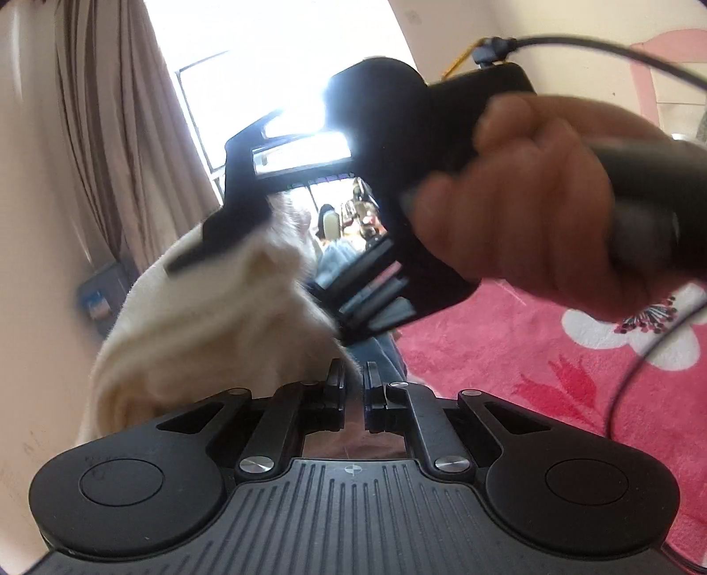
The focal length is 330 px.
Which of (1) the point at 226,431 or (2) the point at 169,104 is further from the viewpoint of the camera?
(2) the point at 169,104

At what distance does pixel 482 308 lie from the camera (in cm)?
40.7

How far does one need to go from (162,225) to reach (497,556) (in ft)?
4.627

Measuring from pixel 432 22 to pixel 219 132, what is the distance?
198.5cm

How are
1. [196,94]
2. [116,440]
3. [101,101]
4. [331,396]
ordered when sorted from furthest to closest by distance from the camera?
[196,94]
[101,101]
[331,396]
[116,440]

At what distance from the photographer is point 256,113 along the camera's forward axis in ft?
8.081

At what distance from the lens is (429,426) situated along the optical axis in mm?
75

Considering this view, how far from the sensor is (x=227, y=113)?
241.3 centimetres

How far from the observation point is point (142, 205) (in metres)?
1.071

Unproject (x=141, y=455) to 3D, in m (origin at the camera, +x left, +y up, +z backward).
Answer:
(0.047, -0.036, -0.055)

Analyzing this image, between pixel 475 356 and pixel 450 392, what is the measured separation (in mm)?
56

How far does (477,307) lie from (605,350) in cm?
18.6

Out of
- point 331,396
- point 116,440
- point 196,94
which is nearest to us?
point 116,440

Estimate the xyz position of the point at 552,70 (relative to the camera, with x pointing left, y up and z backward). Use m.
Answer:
(-1.010, 1.132, -1.188)

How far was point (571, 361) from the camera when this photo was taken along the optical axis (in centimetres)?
26.8

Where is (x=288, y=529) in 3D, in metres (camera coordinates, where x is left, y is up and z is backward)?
(0.011, -0.039, -0.043)

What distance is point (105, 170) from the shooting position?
0.981m

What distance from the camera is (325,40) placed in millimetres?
2272

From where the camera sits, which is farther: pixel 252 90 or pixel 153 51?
pixel 252 90

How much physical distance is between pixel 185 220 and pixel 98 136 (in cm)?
56.1

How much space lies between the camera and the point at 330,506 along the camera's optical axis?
4.9 centimetres

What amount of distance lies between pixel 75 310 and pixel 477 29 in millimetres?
2294

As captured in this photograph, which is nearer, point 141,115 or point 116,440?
point 116,440
